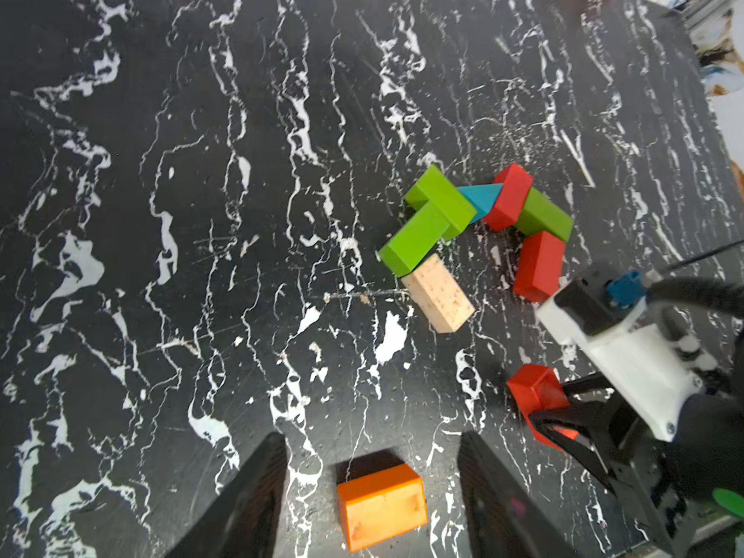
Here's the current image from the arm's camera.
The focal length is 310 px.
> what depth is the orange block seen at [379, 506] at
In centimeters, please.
21.4 cm
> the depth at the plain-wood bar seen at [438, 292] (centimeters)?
26.3 cm
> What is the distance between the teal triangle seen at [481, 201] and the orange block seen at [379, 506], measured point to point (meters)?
0.248 m
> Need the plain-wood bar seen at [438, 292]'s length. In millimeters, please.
59 mm
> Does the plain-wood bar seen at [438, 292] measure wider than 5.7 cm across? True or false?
false
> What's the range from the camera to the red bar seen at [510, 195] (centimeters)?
30.8 cm
